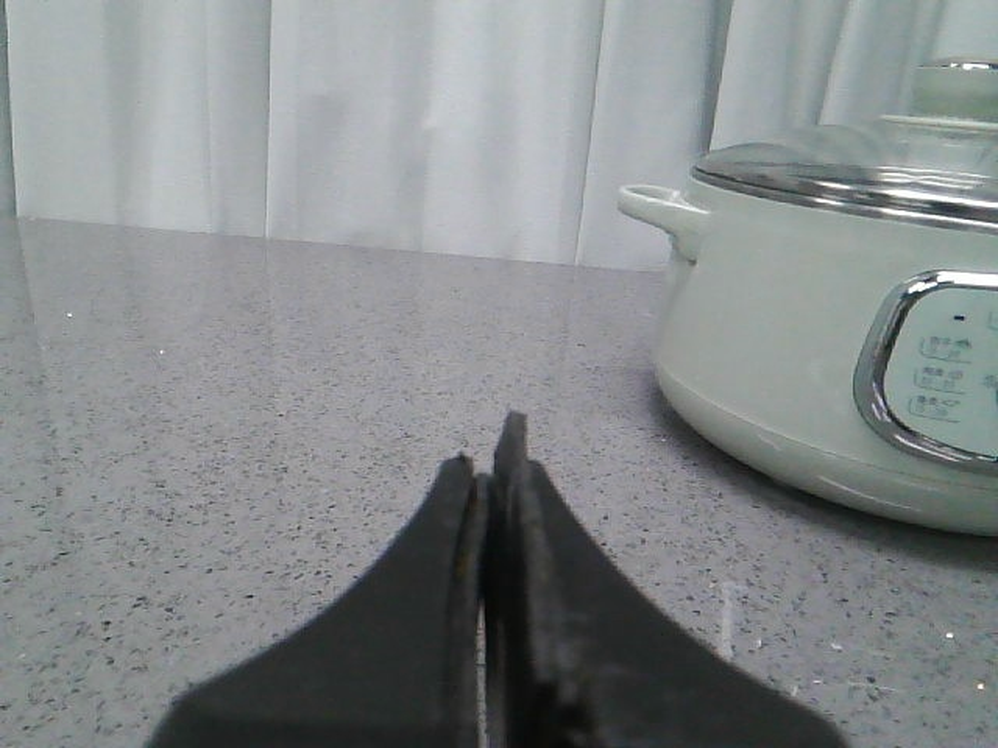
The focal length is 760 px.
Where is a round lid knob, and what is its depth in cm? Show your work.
Pixel: (955, 86)
Opposite edges: (954, 58), (954, 117)
Size in the image = 117 - 58 = 59 px
Actual size ~ 2.7 cm
Distance = focal length * actual size / size in the image = 760 * 2.7 / 59 = 34.8 cm
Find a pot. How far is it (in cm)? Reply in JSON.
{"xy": [827, 343], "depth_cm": 30.6}
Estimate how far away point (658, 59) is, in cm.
71.4
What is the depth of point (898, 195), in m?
0.289
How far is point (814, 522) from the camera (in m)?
0.331
